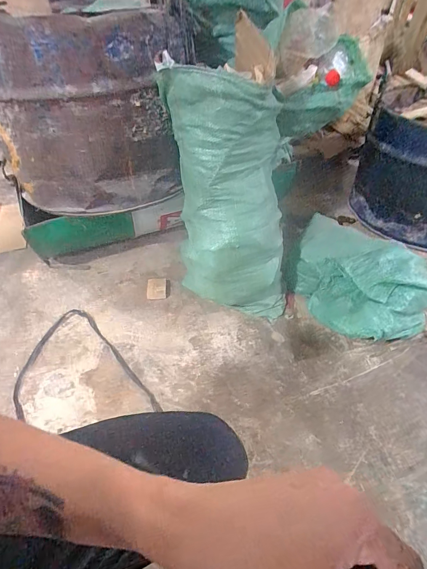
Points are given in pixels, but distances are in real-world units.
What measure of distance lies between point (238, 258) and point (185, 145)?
0.989 feet

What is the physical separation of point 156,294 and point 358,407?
2.085 ft

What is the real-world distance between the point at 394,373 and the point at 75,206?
3.121ft

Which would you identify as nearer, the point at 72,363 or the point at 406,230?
the point at 72,363

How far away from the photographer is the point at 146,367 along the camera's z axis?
859mm

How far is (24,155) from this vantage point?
87.1cm

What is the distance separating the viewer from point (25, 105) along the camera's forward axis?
752 mm

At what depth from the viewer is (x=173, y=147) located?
33.94 inches

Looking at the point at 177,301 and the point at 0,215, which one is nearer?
the point at 177,301

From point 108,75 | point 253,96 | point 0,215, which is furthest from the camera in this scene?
point 0,215

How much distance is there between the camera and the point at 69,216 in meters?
0.907

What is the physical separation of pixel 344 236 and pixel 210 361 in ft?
1.796

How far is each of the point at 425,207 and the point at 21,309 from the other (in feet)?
4.479

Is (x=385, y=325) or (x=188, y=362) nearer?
(x=385, y=325)

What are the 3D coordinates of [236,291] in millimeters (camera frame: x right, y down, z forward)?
(60, 19, 876)

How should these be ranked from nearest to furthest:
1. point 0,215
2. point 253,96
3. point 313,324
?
point 253,96, point 313,324, point 0,215

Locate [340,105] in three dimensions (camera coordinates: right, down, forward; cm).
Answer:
(31.4, -44.4, 81.3)

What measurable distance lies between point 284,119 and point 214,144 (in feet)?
0.750

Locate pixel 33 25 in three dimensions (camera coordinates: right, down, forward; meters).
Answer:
(-0.366, -0.528, 0.668)

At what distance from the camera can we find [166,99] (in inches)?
28.92

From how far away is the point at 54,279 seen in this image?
1110 millimetres

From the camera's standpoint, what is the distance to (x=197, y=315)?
98.2 cm

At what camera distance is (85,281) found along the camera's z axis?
110.1cm
